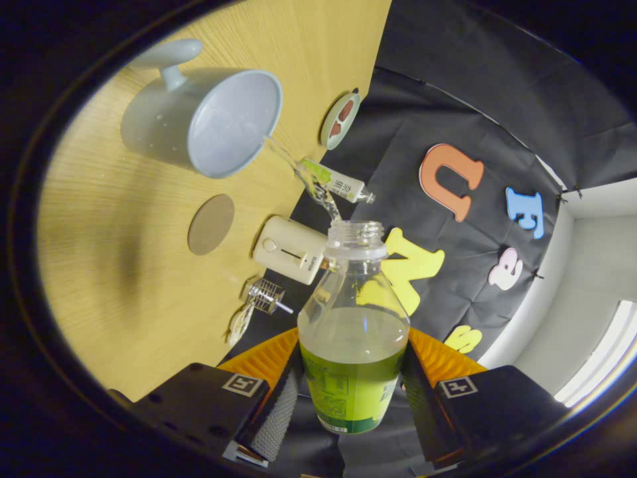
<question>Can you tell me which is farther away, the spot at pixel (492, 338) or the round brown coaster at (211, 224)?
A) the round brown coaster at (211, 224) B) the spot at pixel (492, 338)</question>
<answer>B</answer>
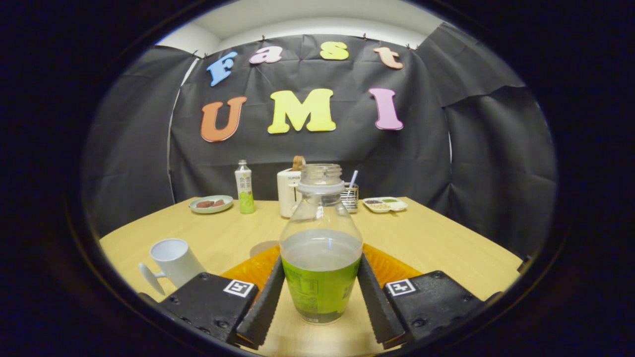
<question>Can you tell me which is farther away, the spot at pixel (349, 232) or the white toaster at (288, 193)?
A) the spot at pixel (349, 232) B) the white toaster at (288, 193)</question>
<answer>B</answer>
